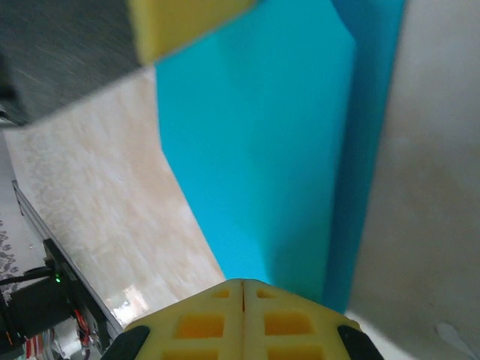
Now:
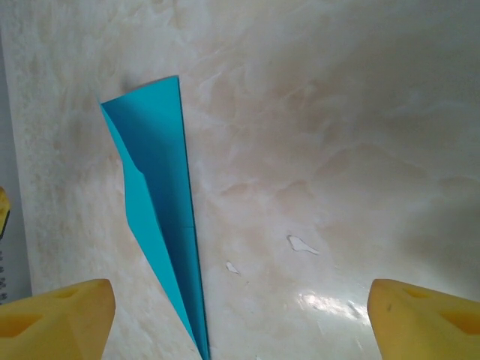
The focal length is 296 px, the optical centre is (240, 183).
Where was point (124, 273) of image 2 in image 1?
[143, 210]
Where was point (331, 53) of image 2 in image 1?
out of view
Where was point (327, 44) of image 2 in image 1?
out of view
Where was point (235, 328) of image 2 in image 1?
out of view
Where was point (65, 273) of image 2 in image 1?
[50, 167]
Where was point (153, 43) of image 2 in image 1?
out of view
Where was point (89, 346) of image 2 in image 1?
on the gripper
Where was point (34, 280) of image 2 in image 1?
[14, 157]
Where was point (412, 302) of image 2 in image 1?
on the gripper
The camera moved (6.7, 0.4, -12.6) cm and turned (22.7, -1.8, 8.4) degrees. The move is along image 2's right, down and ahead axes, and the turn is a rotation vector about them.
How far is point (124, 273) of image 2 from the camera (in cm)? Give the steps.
Same point in image 1: (143, 210)
Lens distortion: small
With the camera's turn undone = (143, 210) rotated by (-22.7, 1.8, -8.4) degrees = (156, 354)
Shift in y = 354 − 273 = 81 px
Pixels from centre = 354 − 183 = 171 px
Depth = (focal length × move down − pixels from centre × move ahead) / shift = (296 × 0.4 − 171 × (-12.6)) / 81 = (118.4 − (-2154.6)) / 81 = 2273 / 81 = 28.1 cm
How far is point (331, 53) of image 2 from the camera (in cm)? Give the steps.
Same point in image 1: out of view, so can't triangulate
Estimated depth ≈ 12.0 cm
